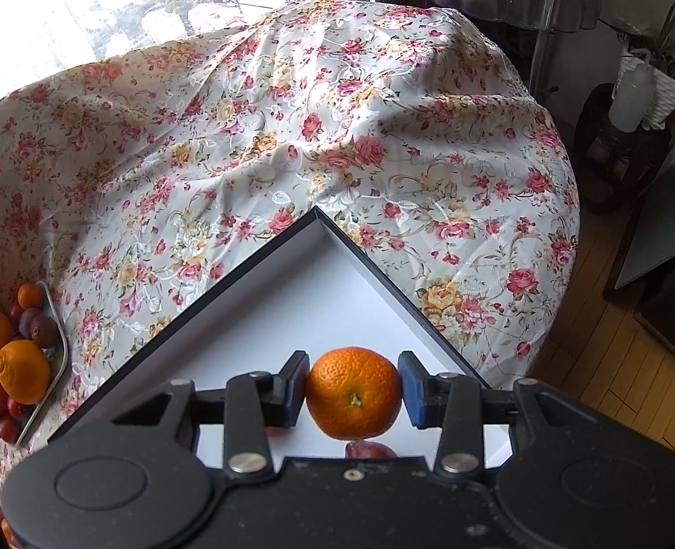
3D dist the spot at pixel [499, 18] to the mandarin at [353, 399]: 49cm
depth to the spot at pixel [539, 193]: 28cm
nearer item, the mandarin at [353, 399] vs the spot at pixel [561, 413]: the spot at pixel [561, 413]
real distance the spot at pixel [614, 61] to the spot at pixel [611, 409]: 68cm
the spot at pixel [472, 168] vs the spot at pixel [499, 18] closest: the spot at pixel [472, 168]
the spot at pixel [589, 86] camera range: 52cm
